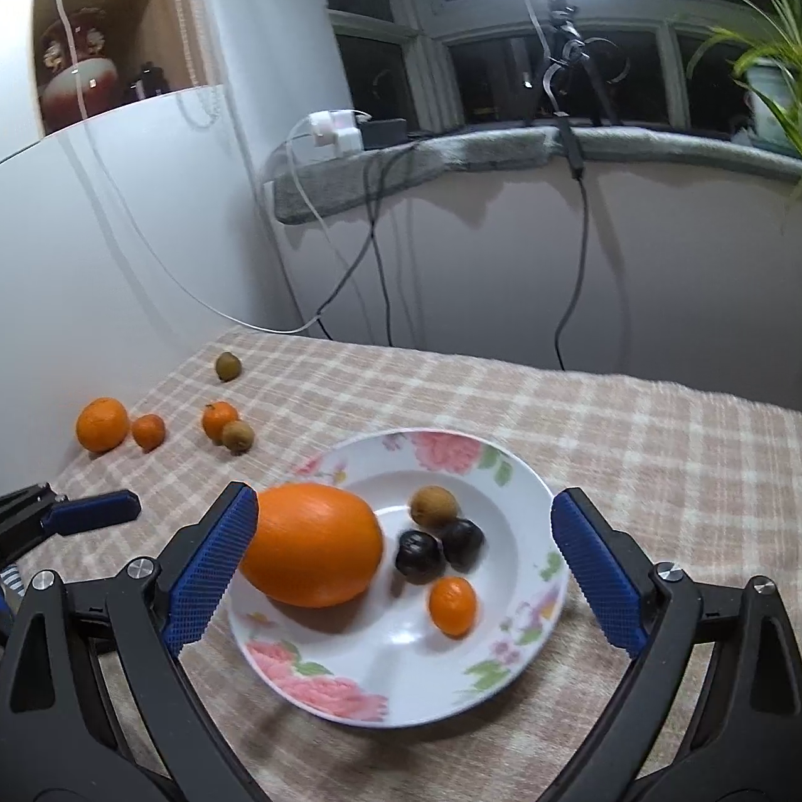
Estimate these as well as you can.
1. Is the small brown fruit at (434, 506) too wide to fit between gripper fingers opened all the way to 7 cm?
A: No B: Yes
A
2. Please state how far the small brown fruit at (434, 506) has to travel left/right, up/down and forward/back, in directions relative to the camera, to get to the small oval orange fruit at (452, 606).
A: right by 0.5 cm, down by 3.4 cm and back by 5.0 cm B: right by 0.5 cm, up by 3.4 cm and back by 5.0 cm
A
